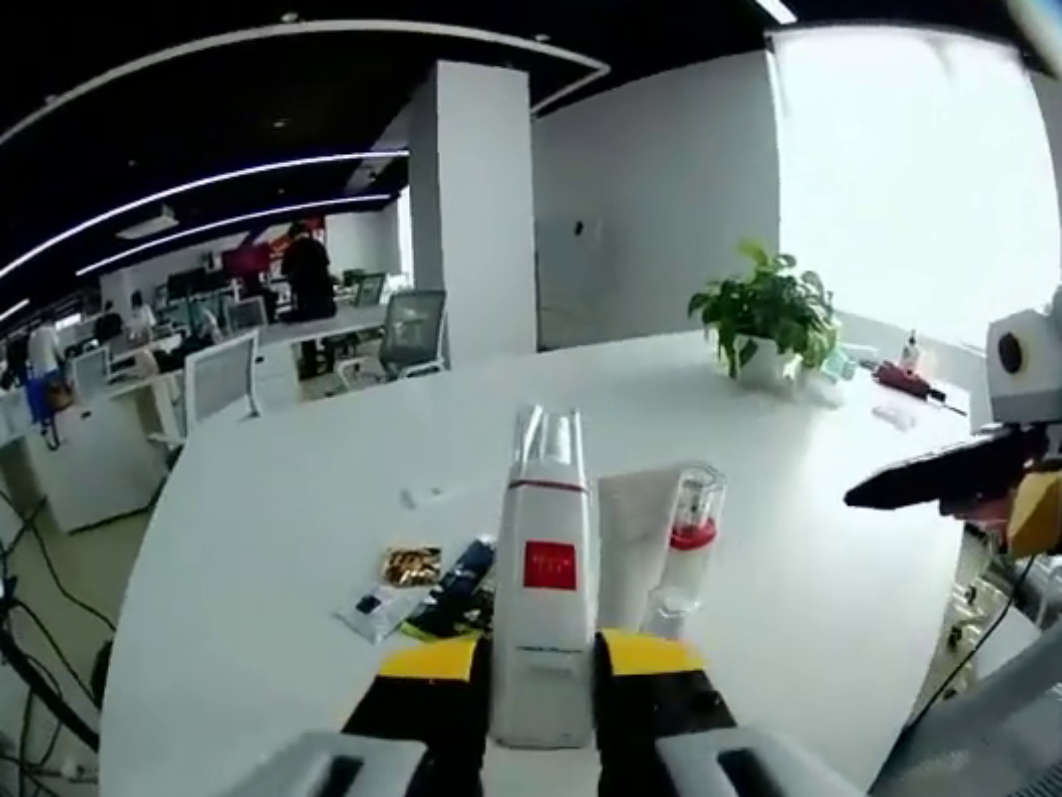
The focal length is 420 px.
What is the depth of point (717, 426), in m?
0.75
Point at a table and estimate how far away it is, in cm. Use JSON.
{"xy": [245, 563], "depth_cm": 42.3}
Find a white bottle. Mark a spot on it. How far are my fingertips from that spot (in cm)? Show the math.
Where the fingertips would meet: at (525, 605), depth ≈ 12.4 cm
White bottle: at (545, 587), depth ≈ 11.0 cm
Ahead = object depth - fingertip depth = 11.0 - 12.4 = -1.4 cm
Right of the fingertips ≈ 0.5 cm
Down from the fingertips ≈ -1.1 cm
Straight-line distance = √(ahead² + right² + down²) = √((-1.4)² + 0.5² + (-1.1)²) = 1.8 cm
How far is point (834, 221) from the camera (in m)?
1.68
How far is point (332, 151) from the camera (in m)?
3.71
